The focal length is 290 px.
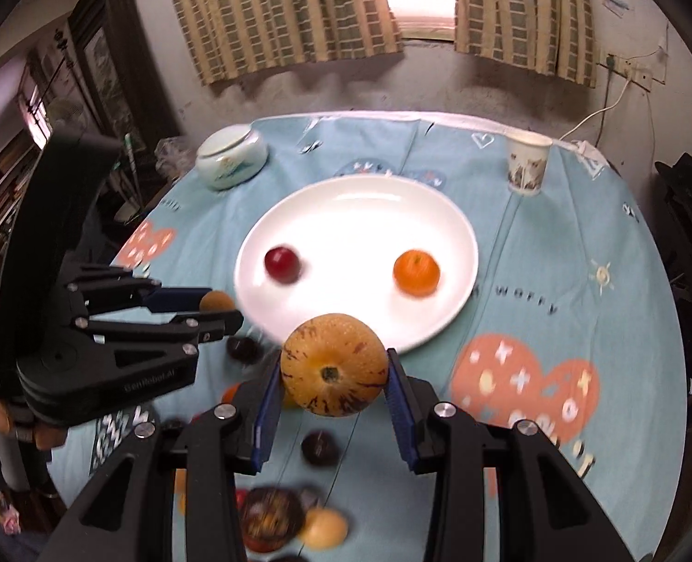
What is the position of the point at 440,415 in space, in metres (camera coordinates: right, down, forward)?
(0.028, 0.039, 0.073)

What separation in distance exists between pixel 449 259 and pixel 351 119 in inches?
16.81

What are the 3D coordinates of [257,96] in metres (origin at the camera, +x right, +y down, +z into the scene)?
(-0.387, -0.828, 1.038)

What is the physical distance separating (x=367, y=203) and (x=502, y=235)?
6.85 inches

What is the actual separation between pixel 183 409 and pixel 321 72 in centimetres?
114.5

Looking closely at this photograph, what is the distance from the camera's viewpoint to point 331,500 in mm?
177

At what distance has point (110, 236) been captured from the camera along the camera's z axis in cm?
163.7

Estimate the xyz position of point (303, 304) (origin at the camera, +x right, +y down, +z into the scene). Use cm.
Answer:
(-4.3, 2.3, 28.4)

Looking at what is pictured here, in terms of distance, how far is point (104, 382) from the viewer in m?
0.067

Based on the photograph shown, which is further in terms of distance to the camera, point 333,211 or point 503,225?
point 333,211

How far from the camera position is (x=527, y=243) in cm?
28.5

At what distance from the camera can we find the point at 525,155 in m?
0.293

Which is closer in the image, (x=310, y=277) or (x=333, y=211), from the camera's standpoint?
(x=310, y=277)

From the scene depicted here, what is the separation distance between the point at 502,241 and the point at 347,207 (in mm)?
197

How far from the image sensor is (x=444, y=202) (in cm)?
30.7

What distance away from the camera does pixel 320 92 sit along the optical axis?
0.961 m

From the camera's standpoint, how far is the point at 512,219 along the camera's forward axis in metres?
0.311

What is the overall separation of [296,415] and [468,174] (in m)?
0.387

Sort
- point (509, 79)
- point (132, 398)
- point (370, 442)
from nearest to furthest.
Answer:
1. point (132, 398)
2. point (370, 442)
3. point (509, 79)

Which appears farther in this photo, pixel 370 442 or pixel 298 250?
pixel 298 250

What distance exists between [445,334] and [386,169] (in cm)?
27.9

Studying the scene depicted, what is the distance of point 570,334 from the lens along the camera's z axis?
0.692ft

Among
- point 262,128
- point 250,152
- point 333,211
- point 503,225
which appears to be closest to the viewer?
point 503,225
